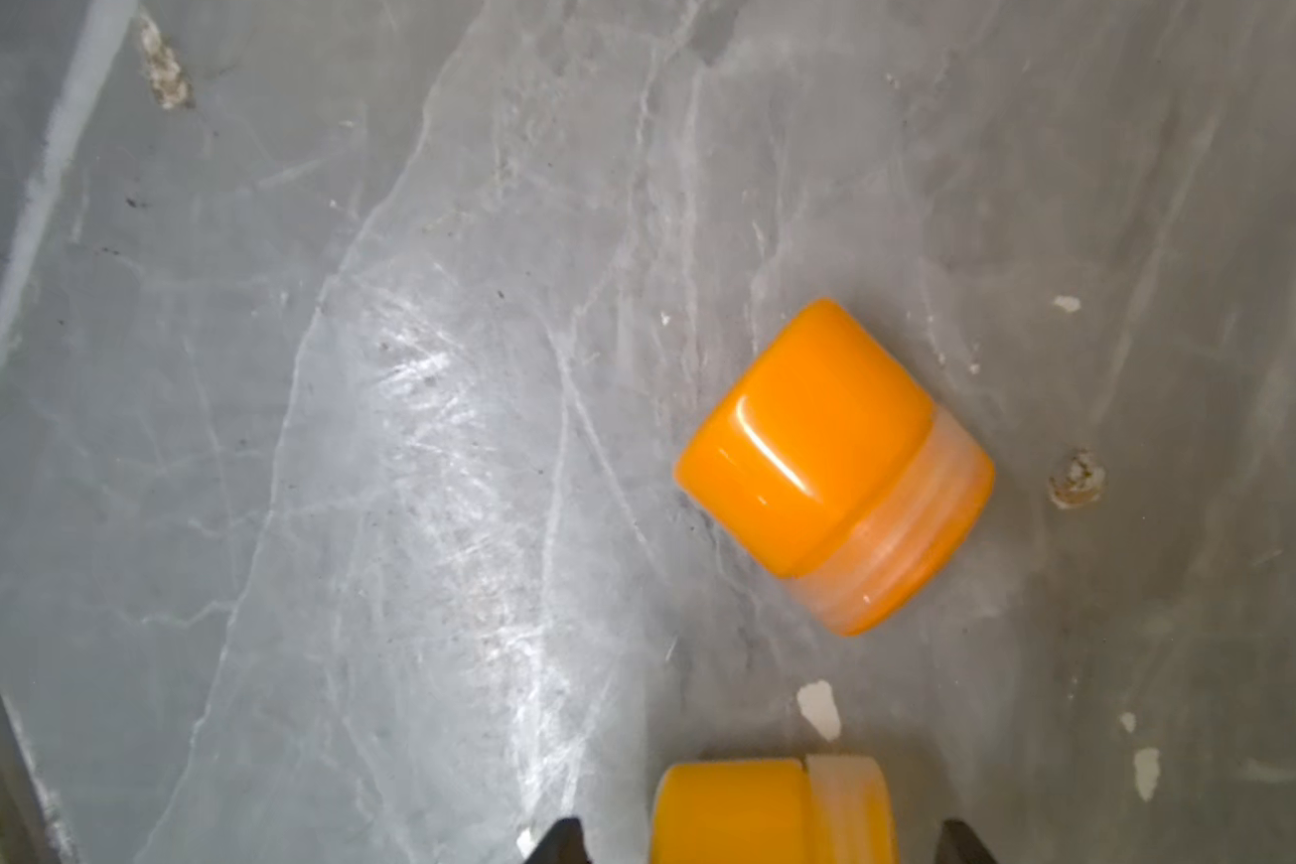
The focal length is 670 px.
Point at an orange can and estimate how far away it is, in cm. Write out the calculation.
Position in the image: (843, 476)
Endpoints: (742, 377), (937, 568)
Size in the image = sqrt((937 - 742)**2 + (568 - 377)**2) = 273 px
True size ~ 3.6 cm
Distance = focal length * true size / size in the image = 670 * 3.6 / 273 = 8.8 cm
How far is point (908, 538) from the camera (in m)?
0.091
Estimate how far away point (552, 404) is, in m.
0.112
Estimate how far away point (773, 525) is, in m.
0.092
